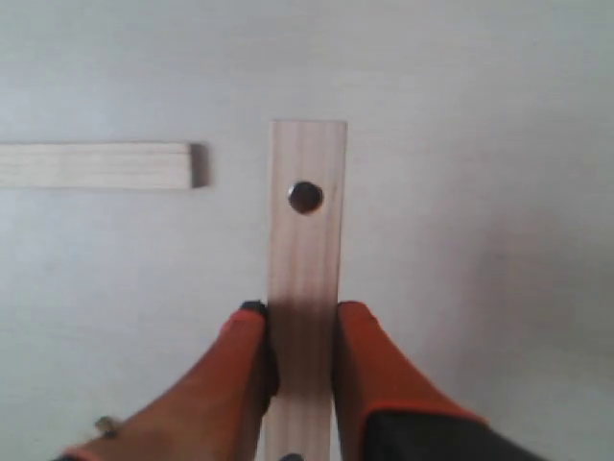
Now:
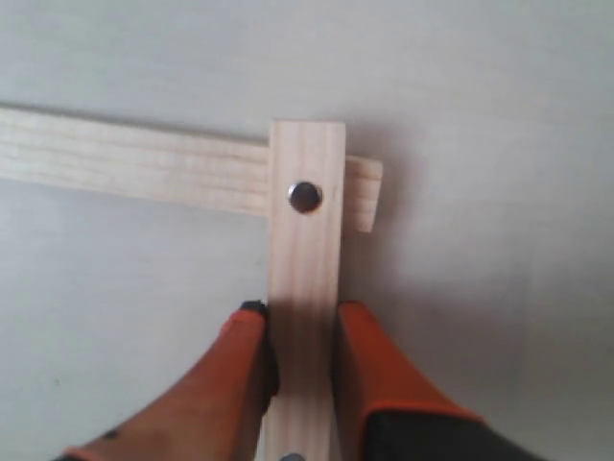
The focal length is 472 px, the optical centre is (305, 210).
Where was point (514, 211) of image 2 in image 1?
[349, 124]
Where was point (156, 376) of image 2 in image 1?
[106, 251]
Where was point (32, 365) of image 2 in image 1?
[27, 242]
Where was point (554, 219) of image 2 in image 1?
[379, 129]
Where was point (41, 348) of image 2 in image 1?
[32, 230]
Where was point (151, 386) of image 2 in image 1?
[103, 258]
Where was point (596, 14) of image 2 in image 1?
out of view
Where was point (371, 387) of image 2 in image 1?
on the gripper
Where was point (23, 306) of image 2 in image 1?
[21, 201]
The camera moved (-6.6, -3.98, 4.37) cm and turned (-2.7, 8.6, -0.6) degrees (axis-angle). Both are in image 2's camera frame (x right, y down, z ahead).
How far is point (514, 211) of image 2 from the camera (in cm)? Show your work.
In image 1: (349, 124)
Lens distortion: small
Without the rotation = (349, 124) rotated by (2.7, -8.6, 0.6) degrees = (279, 101)
Parallax in x = 279 - 514 = -235 px
Pixels from centre = 279 - 305 = -26 px
Depth = (focal length * move right - pixels from centre * move ahead) / parallax = (472 * (-6.6) - (-26) * 4.37) / (-235) = (-3115.2 - (-113.62)) / (-235) = -3001.58 / (-235) = 12.8 cm
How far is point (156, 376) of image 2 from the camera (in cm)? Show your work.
In image 1: (106, 251)
Lens distortion: small
Without the rotation = (106, 251) rotated by (2.7, -8.6, 0.6) degrees = (17, 228)
Parallax in y = 228 - 376 = -148 px
Pixels from centre = 228 - 210 = 18 px
Depth = (focal length * move down - pixels from centre * move ahead) / parallax = (472 * (-3.98) - 18 * 4.37) / (-148) = (-1878.56 - 78.66) / (-148) = -1957.22 / (-148) = 13.2 cm
